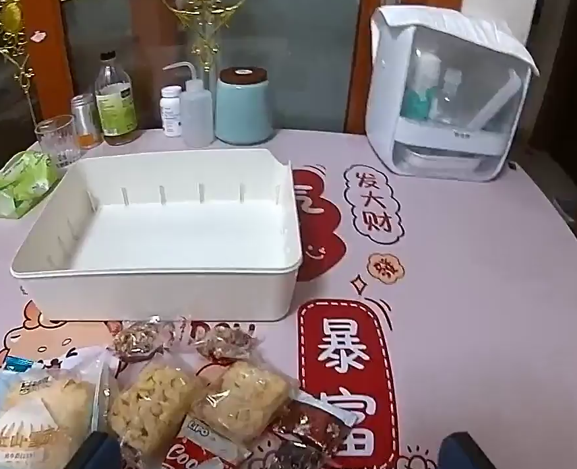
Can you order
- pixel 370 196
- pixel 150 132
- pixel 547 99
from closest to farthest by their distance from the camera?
pixel 370 196
pixel 150 132
pixel 547 99

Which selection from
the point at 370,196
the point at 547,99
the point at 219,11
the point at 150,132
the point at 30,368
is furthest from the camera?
the point at 547,99

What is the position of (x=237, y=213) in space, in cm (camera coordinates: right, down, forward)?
(-7.2, -3.1, 57.4)

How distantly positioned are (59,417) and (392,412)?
304 mm

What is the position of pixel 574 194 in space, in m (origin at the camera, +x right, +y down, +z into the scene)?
(1.928, -0.384, 2.254)

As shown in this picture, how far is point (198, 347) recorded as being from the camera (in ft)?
1.172

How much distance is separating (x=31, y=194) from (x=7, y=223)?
64mm

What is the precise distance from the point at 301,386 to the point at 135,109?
25.38 inches

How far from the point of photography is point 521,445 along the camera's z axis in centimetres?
31.6

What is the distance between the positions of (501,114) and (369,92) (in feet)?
0.794

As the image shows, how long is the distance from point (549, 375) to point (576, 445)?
0.307ft

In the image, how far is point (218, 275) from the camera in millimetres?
366

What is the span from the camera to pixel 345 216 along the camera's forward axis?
1.924 feet

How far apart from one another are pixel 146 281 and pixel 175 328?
0.209ft

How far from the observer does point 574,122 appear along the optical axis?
2.216 m

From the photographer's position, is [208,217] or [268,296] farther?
[208,217]

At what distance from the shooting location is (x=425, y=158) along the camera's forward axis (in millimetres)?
670

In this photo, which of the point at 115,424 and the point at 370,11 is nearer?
the point at 115,424

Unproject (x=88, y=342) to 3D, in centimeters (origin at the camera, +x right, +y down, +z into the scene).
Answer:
(-21.8, 10.9, 38.9)

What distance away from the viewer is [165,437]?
0.965ft

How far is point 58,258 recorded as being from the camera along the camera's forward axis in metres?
0.459

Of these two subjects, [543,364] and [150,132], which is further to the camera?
[150,132]

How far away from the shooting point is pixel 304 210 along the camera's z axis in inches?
23.26
